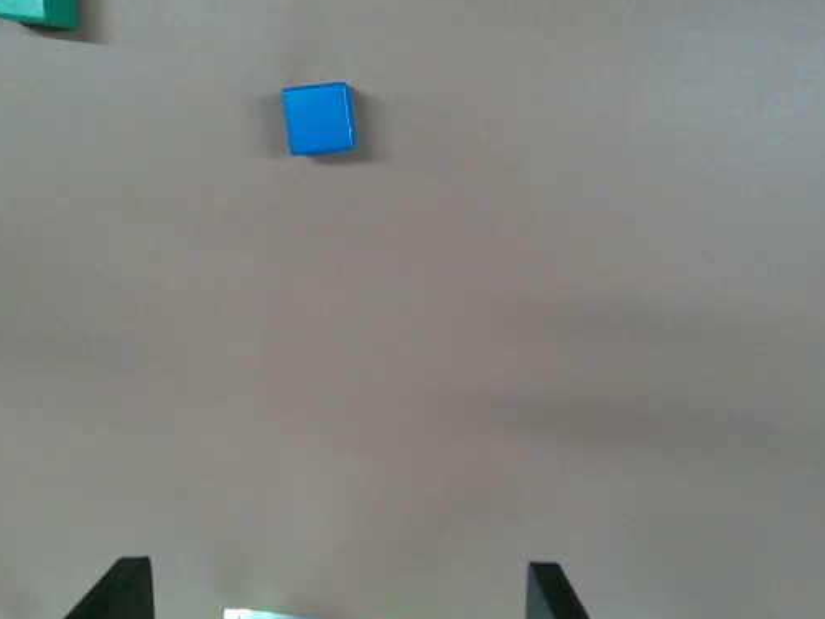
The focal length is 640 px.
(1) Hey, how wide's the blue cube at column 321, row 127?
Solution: In reality, the blue cube at column 321, row 127 is 2.0 inches wide.
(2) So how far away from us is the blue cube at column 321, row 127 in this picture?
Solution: From where the picture was taken, the blue cube at column 321, row 127 is about 19.3 inches away.
